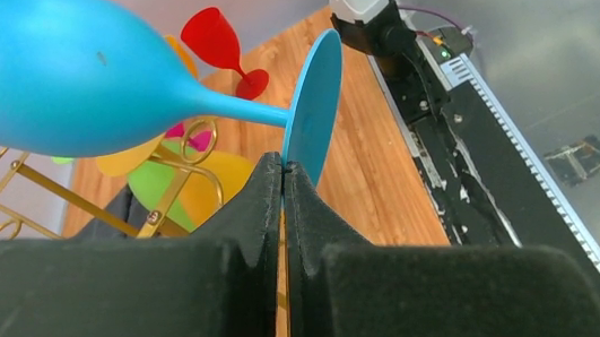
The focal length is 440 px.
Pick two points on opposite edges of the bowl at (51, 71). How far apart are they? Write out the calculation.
Physical size ~ 5.9 cm
Edge pixels: (116, 152), (138, 17)
Apparent size = sqrt((138 - 116)**2 + (152 - 17)**2) = 137 px
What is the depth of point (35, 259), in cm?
3.3
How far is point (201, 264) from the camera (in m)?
0.03
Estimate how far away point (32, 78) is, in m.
0.17
